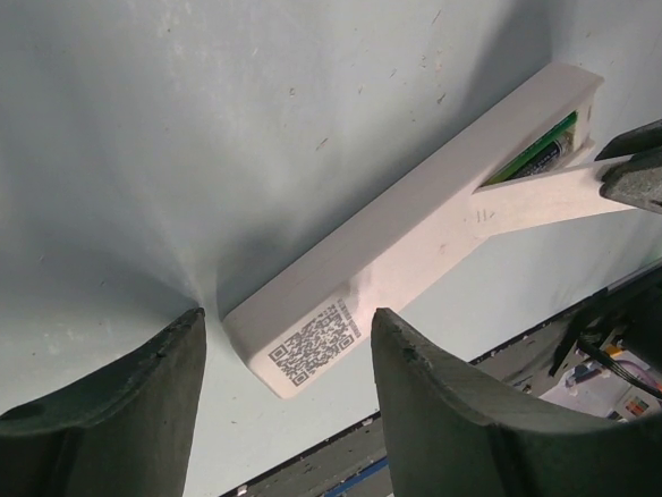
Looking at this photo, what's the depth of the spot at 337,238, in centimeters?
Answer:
15.6 cm
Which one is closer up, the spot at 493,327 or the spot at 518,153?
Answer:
The spot at 518,153
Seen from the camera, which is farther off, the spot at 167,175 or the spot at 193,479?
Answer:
The spot at 193,479
